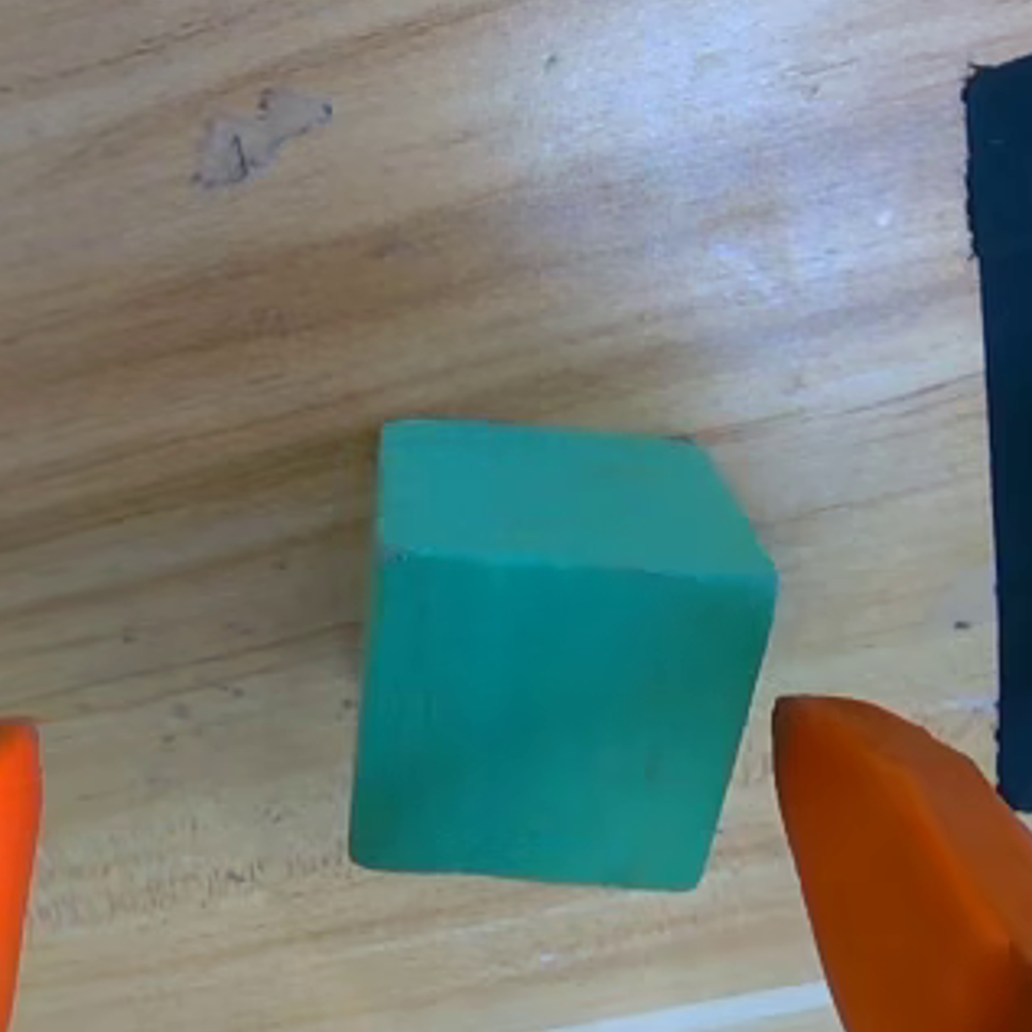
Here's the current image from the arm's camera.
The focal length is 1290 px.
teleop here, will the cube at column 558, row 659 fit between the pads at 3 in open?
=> yes
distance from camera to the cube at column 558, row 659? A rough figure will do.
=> approximately 13 cm
